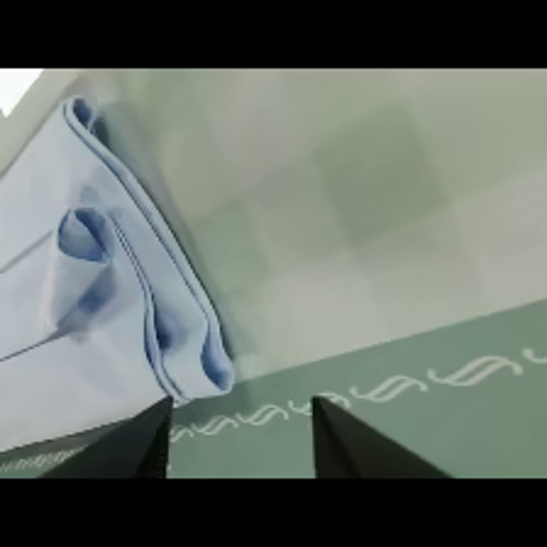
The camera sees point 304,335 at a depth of 256 mm.
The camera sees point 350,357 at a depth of 242 mm.
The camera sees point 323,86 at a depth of 218 mm.
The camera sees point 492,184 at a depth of 189 mm.
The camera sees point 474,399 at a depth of 210 mm.
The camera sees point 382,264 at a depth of 222 mm.
